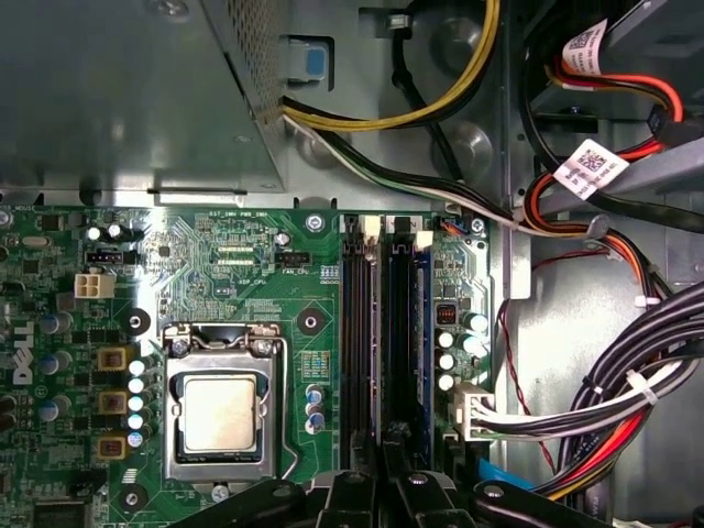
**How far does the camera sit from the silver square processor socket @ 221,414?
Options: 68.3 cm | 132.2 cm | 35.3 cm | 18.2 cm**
18.2 cm

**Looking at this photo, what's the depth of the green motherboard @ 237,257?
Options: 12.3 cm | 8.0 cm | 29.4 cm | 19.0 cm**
19.0 cm

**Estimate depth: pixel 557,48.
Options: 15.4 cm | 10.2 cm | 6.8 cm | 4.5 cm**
15.4 cm

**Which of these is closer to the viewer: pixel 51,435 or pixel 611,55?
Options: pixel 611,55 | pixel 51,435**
pixel 611,55

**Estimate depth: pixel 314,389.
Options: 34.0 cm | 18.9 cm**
18.9 cm

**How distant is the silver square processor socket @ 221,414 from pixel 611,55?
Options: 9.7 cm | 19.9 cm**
19.9 cm

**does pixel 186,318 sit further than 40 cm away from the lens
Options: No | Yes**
No

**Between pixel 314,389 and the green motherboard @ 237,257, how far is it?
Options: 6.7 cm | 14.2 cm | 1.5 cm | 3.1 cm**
6.7 cm

